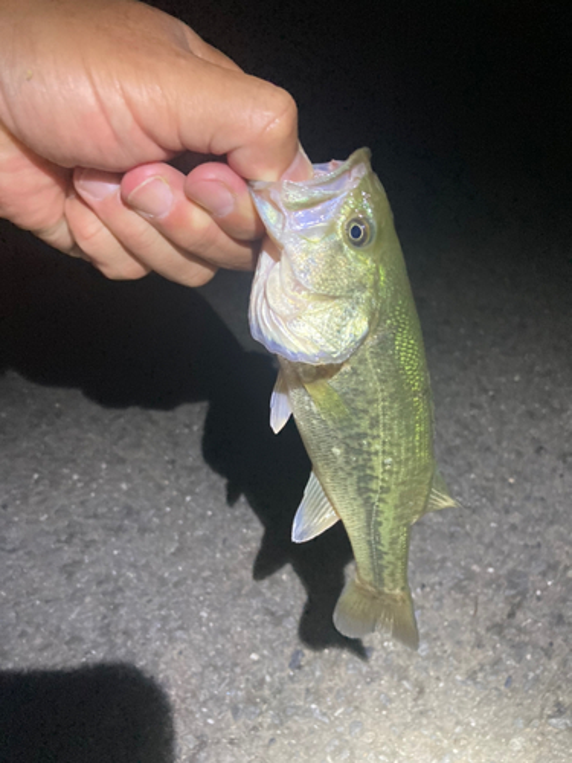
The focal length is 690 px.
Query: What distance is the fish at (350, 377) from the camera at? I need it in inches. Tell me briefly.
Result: The fish at (350, 377) sits about 9.7 inches away.
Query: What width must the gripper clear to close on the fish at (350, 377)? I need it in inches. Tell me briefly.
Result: Just about 2.2 inches.
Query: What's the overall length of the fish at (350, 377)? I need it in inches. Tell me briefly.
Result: 6.7 inches.
